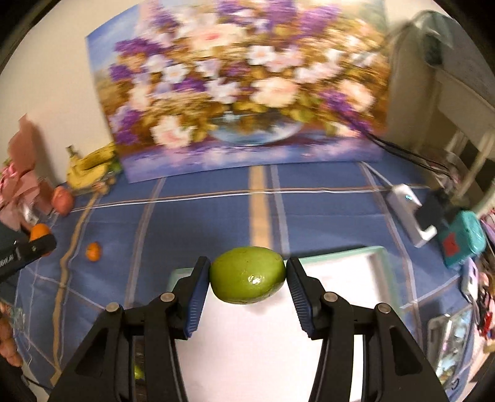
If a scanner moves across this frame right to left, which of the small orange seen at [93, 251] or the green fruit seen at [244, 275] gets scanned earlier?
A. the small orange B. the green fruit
B
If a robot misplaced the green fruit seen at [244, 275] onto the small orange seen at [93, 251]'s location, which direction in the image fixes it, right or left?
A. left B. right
B
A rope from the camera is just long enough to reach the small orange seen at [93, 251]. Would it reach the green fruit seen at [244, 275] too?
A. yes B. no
A
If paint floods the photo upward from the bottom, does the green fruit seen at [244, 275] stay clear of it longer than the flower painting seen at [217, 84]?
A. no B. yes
A
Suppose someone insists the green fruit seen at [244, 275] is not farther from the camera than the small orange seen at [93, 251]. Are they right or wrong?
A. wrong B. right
B
